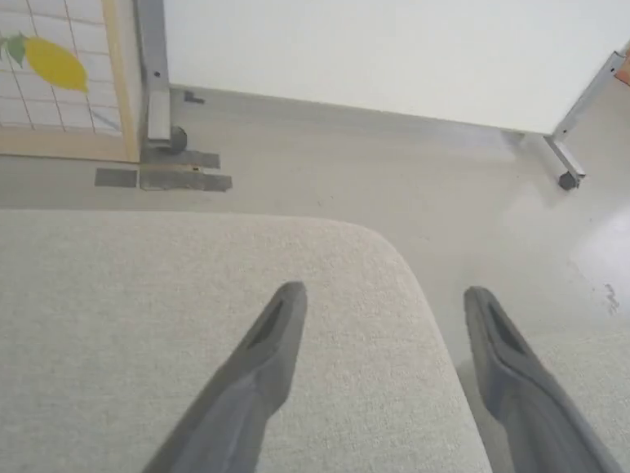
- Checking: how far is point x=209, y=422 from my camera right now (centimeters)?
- 6.9 centimeters, roughly.
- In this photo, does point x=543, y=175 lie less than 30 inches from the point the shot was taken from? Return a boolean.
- False
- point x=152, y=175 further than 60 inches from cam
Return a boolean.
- False
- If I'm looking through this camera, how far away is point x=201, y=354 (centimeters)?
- About 29.7 centimeters.
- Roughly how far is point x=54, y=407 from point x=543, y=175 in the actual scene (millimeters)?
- Looks like 1317 millimeters.
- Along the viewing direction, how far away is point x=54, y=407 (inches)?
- Roughly 10.1 inches.
